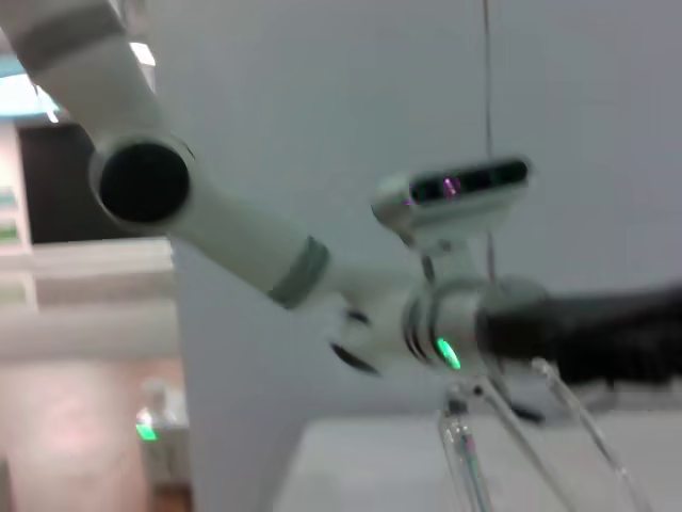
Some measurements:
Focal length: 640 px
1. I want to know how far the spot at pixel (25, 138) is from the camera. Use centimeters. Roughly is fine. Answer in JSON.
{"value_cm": 536}
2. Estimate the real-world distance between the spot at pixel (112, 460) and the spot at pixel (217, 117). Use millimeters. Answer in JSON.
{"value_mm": 1750}
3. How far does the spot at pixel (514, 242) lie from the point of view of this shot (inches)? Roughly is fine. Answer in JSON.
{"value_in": 29}
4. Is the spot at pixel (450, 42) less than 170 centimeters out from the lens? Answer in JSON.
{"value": true}
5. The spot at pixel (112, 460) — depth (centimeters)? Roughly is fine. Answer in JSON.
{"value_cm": 216}
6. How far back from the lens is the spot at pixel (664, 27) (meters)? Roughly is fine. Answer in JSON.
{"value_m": 0.70}
